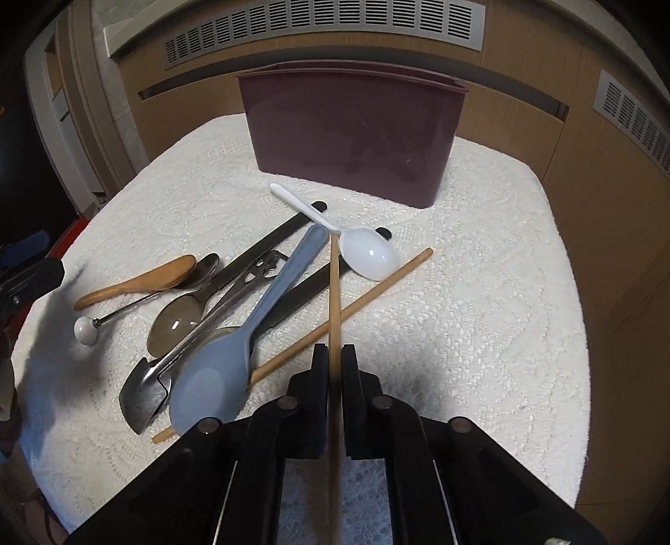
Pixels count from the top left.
[request] Range to the thin wooden chopstick seen at (x=334, y=294), in mm? Answer in a sentence.
[reply] It's 146 mm away.
[request] Depth check: is the pale blue spoon seen at (x=268, y=306) in front of the white plastic spoon seen at (x=369, y=254) from the camera's point of view? (yes/no)
[reply] Yes.
[request] What's the range from the camera to the maroon utensil holder seen at (x=352, y=134), in mm? Tell me briefly.
[reply] 168 mm or so.
[request] What depth does the camera see the spot at (x=434, y=108) at, in mm? Tell me briefly.
[reply] About 126 mm from the camera.
[request] Quick one: depth of the spot at (x=316, y=273), in mm? Tell me briefly.
[reply] Depth: 155 mm.
[request] distance from camera to the spot at (x=481, y=208), in mm? Tell me briefly.
[reply] Somewhere near 200 mm.
[request] The spot at (x=372, y=443) and the spot at (x=462, y=286): which of them is farther from the lens? Answer in a sentence.
[reply] The spot at (x=462, y=286) lies farther out.
[request] Depth to the spot at (x=224, y=223), please. (Unit: mm) Answer in a sentence.
[reply] The camera is 190 mm from the spot at (x=224, y=223).
